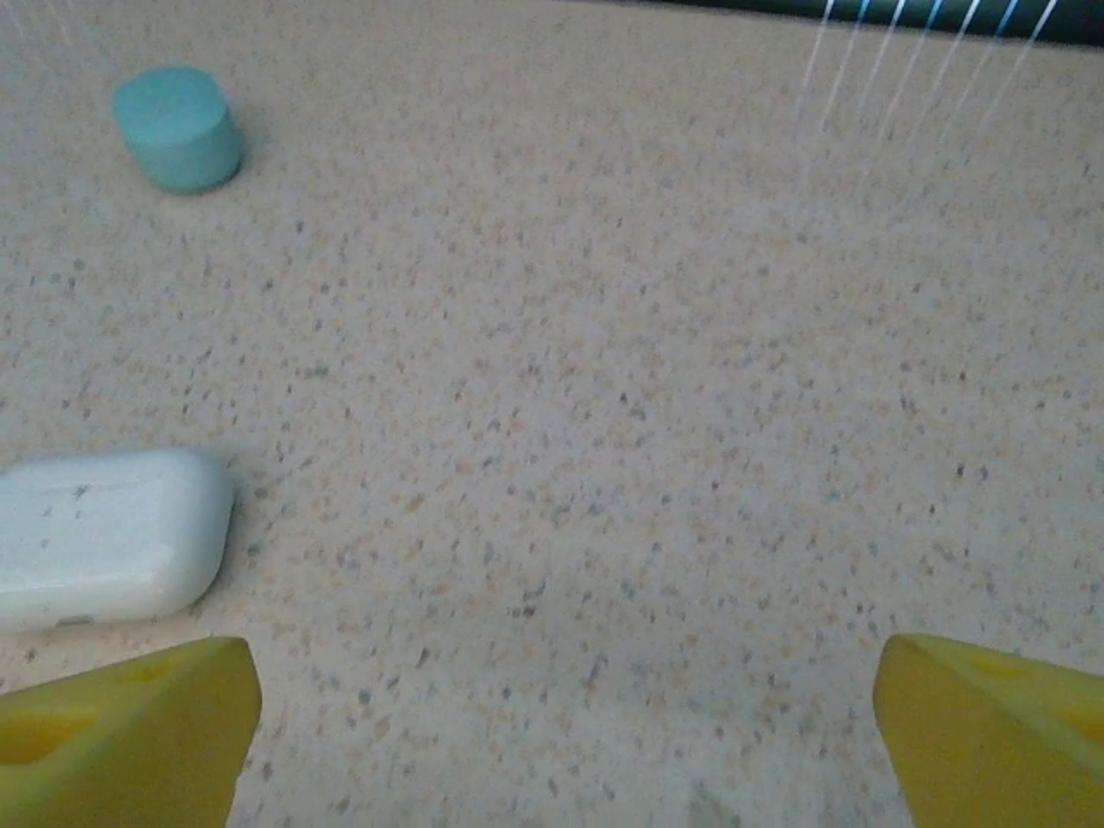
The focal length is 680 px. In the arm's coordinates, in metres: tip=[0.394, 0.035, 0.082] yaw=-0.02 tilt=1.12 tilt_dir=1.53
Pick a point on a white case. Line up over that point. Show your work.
White case: at (109, 535)
Spot straight below the gripper: (554, 770)
Offset right in the image ≈ -0.105 m
Offset up in the image ≈ 0.046 m
Image right, in the arm's axes = (cos(yaw), sin(yaw)) = (cos(-0.02), sin(-0.02)) = (1.000, -0.020)
Image up, in the arm's axes = (-sin(yaw), cos(yaw)) = (0.020, 1.000)
Move = offset right · image right + offset up · image up = -0.105 · (1.000, -0.020) + 0.046 · (0.020, 1.000) = (-0.104, 0.048) m
Target = tip + move = (0.394, 0.035) + (-0.104, 0.048) = (0.290, 0.083) m
Length of the move = √((-0.104)² + 0.048²) = 0.115 m
Already lined up (within 0.02 m)? 0.115 ≥ 0.02, so no
